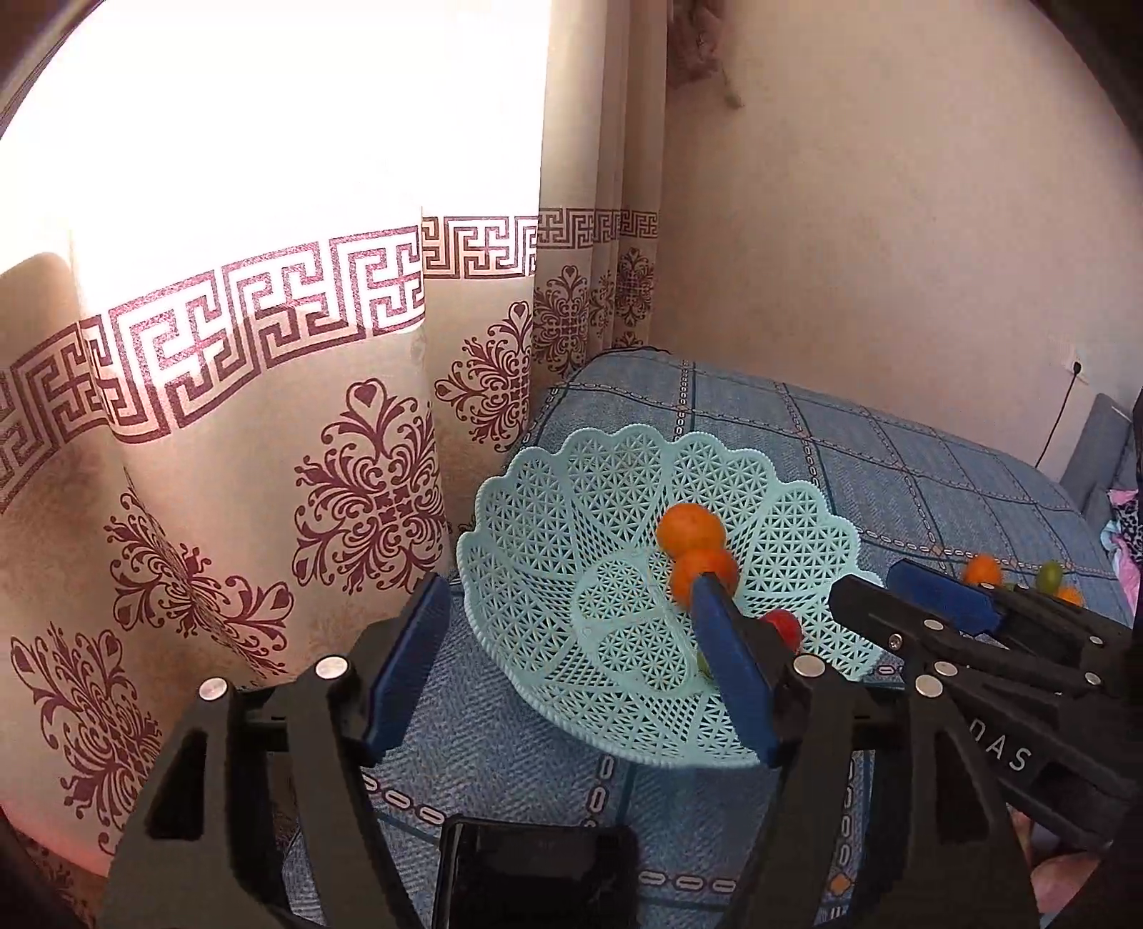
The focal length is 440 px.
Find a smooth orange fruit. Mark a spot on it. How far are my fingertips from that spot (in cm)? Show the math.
Where the fingertips would meet: at (565, 583), depth ≈ 13.1 cm
Smooth orange fruit: at (688, 527), depth ≈ 24.7 cm
Ahead = object depth - fingertip depth = 24.7 - 13.1 = 11.6 cm
Right of the fingertips ≈ 7.1 cm
Down from the fingertips ≈ -0.1 cm
Total distance = √(ahead² + right² + down²) = √(11.6² + 7.1² + (-0.1)²) = 13.6 cm
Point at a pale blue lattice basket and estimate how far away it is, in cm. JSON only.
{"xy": [565, 569], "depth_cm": 24.8}
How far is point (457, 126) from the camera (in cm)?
23.7
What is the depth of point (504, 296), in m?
0.32
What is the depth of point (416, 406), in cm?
22.2
